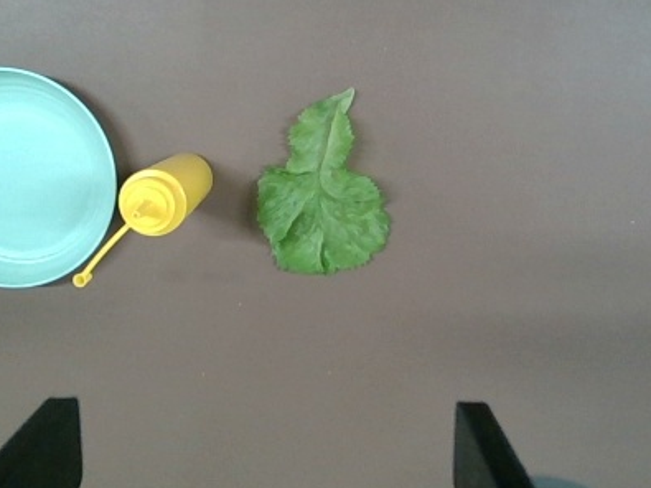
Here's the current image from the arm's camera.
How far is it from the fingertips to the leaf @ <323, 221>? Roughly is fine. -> 41 centimeters
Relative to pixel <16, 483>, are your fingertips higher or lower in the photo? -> higher
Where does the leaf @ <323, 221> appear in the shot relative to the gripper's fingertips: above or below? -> above
